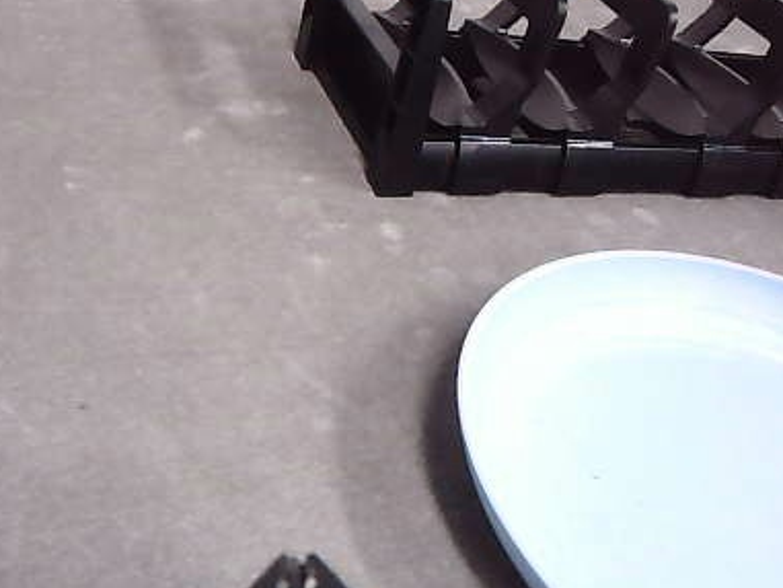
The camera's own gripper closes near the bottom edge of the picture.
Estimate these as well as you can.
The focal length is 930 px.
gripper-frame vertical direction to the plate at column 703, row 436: Down.
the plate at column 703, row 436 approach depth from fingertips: 15 centimetres.
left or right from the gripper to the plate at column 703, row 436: Right.
